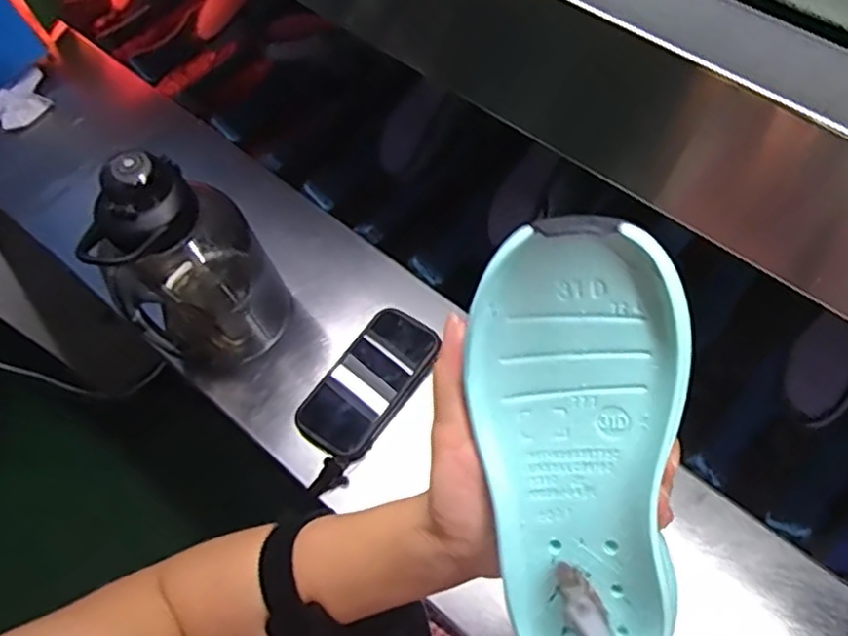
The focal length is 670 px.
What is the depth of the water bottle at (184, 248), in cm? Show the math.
Edge pixels: (100, 171), (274, 346)
Real size: about 22.8 cm
Apparent size = sqrt((274 - 100)^2 + (346 - 171)^2) = 247 px
Distance = focal length * real size / apparent size = 670 * 22.8 / 247 = 61.8 cm
